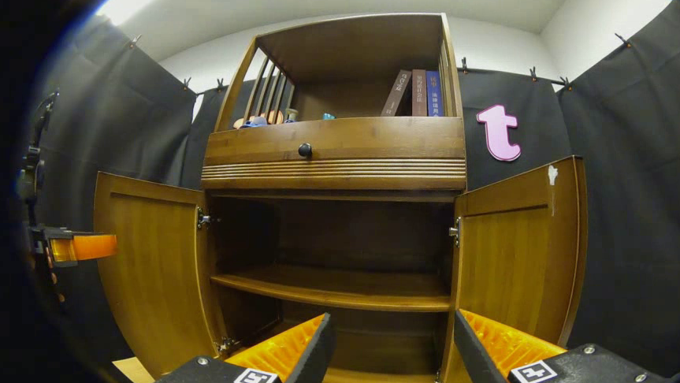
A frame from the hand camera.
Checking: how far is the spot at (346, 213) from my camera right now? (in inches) Approx. 35.8 in.
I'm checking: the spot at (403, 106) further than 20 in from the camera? Yes.
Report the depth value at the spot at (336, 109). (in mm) Approx. 954 mm.
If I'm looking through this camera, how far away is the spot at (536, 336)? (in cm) Approx. 13.2 cm.
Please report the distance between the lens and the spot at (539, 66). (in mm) Approx. 1381 mm.
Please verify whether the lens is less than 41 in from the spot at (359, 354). Yes.
